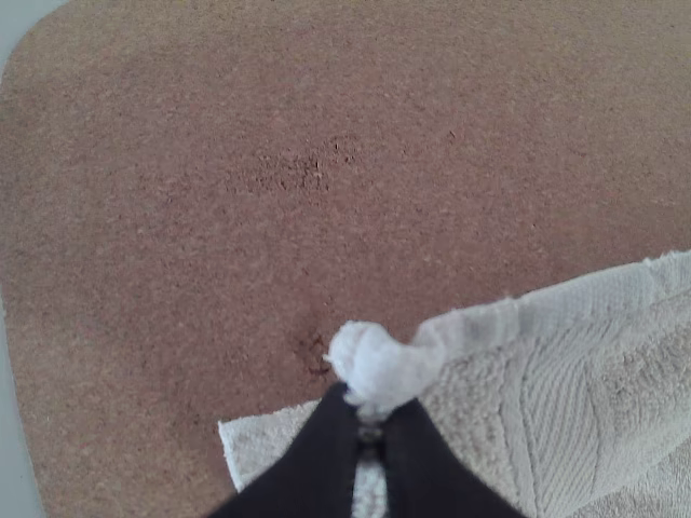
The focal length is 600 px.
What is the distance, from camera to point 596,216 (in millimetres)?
239

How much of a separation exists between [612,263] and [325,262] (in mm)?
120

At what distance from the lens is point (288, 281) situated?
0.691ft

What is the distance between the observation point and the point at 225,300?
20.5 cm

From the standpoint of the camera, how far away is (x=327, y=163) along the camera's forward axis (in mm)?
223

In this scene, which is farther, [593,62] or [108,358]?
[593,62]

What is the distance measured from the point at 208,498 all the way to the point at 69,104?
16.8cm

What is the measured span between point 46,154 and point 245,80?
0.090m

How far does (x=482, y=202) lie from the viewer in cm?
23.0

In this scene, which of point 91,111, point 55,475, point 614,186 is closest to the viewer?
point 55,475

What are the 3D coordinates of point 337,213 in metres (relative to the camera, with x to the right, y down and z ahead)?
(-0.013, -0.021, 0.219)

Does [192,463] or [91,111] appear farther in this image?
[91,111]

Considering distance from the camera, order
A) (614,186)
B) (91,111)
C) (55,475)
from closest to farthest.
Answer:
(55,475) → (91,111) → (614,186)

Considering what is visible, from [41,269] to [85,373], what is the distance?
0.045 m

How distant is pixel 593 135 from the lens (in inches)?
9.77

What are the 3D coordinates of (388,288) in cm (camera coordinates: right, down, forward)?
(0.6, 0.7, 21.7)

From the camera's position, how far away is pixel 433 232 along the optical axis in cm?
22.4

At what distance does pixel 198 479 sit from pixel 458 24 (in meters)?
0.220

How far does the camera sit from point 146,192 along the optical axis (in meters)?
0.210

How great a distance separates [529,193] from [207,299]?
13.3 cm

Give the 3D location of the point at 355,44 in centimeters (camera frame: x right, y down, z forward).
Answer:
(-0.7, -9.6, 23.8)

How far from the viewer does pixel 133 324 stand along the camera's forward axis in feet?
0.650

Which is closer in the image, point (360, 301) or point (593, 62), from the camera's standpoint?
point (360, 301)
